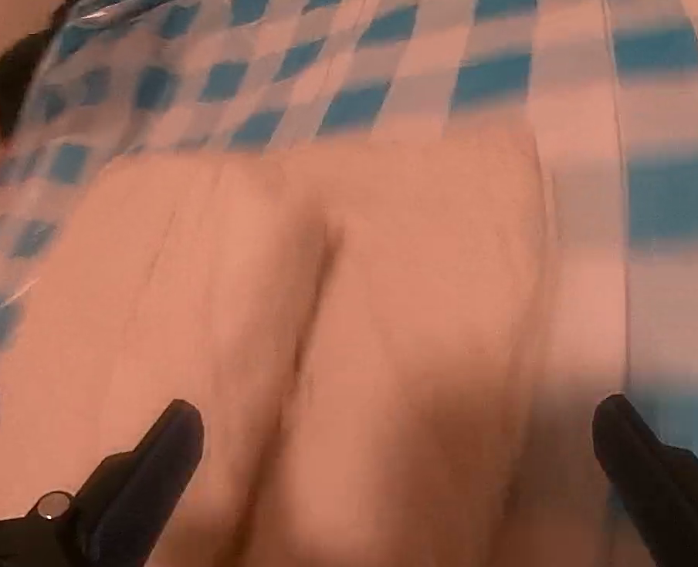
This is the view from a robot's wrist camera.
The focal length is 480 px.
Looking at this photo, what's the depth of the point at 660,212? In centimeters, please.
I'd estimate 17cm.
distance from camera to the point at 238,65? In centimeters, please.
Around 51cm.
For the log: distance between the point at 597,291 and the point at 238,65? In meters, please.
About 0.49m.
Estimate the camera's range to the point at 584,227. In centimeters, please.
19cm, roughly.
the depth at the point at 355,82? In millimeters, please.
That's 370mm.
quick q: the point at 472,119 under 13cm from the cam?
no
